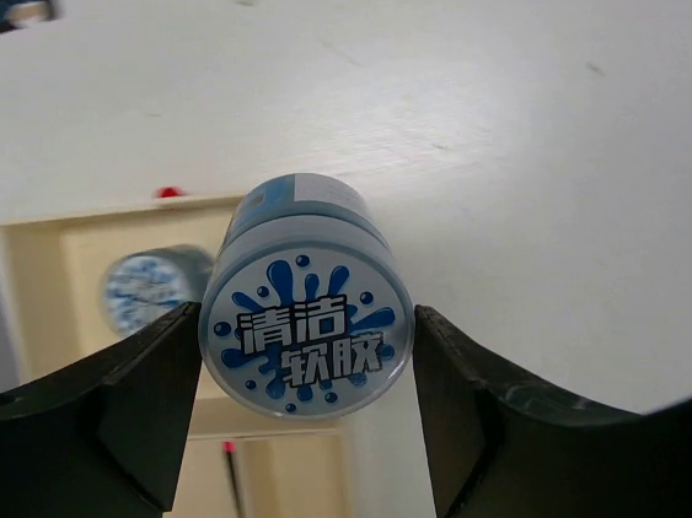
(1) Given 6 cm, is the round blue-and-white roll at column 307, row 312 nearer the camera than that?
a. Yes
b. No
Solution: b.
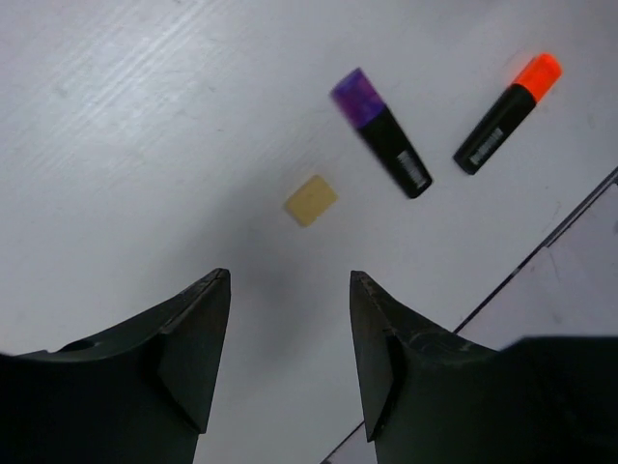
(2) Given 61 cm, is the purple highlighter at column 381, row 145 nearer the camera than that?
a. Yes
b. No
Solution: a.
